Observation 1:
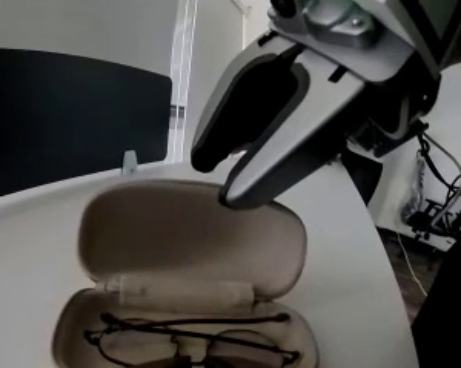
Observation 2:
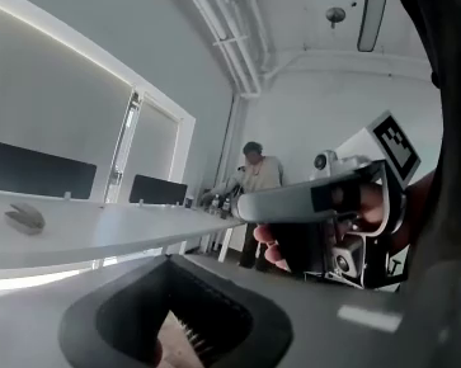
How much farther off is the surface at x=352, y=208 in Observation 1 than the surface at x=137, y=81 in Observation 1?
The extra depth of the surface at x=352, y=208 in Observation 1 over the surface at x=137, y=81 in Observation 1 is 4.2 inches.
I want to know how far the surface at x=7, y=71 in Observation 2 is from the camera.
The range from the camera to the surface at x=7, y=71 in Observation 2 is 17.4 inches.
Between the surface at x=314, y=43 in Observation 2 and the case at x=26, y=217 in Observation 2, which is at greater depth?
Of the surface at x=314, y=43 in Observation 2 and the case at x=26, y=217 in Observation 2, the one sitting further away is the surface at x=314, y=43 in Observation 2.
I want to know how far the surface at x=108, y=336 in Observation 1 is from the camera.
The surface at x=108, y=336 in Observation 1 lies at roughly 4.6 inches from the camera.
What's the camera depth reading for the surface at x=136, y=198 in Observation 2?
The camera sees the surface at x=136, y=198 in Observation 2 at a depth of 53.7 inches.
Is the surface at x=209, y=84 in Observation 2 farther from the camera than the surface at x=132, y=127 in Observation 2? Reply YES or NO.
YES
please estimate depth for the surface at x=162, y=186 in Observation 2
In camera coordinates, the surface at x=162, y=186 in Observation 2 has a depth of 64.6 inches.
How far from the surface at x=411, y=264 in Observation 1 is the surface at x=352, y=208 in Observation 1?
The vector from the surface at x=352, y=208 in Observation 1 to the surface at x=411, y=264 in Observation 1 has a length of 89.2 inches.
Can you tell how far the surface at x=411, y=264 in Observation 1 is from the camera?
Relative to the camera, the surface at x=411, y=264 in Observation 1 sits at a depth of 82.0 inches.
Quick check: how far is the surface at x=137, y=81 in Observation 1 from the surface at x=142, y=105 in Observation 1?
Measured in 3D, the distance from the surface at x=137, y=81 in Observation 1 to the surface at x=142, y=105 in Observation 1 is 2.2 inches.
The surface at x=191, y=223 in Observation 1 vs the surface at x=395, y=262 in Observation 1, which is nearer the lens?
Between the surface at x=191, y=223 in Observation 1 and the surface at x=395, y=262 in Observation 1, the one more in the foreground is the surface at x=191, y=223 in Observation 1.
